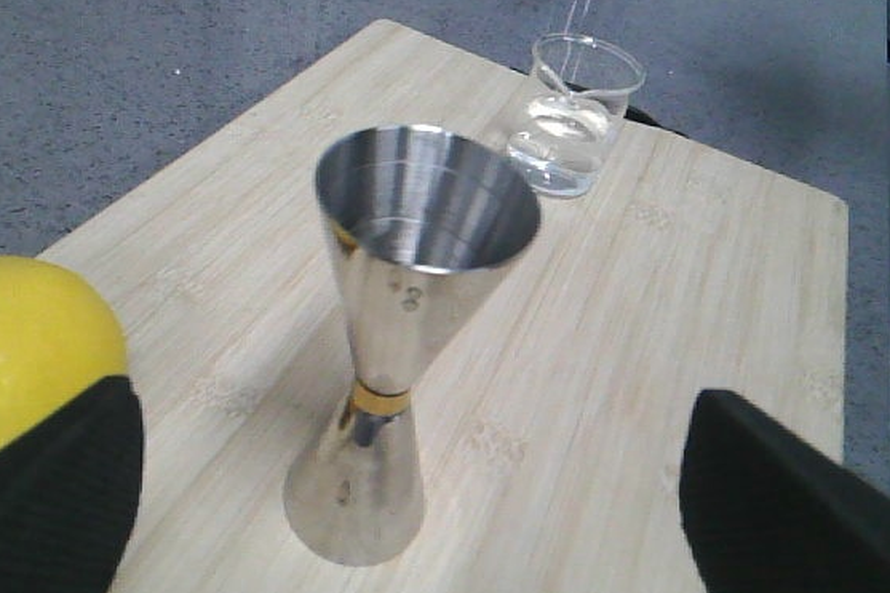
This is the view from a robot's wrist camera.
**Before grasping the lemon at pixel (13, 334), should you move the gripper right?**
No

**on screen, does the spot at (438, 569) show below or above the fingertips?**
Below

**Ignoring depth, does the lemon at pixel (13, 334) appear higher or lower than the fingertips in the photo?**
Higher

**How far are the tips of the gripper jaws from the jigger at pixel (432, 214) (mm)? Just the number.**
68

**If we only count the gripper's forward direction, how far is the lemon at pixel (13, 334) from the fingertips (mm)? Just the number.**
64

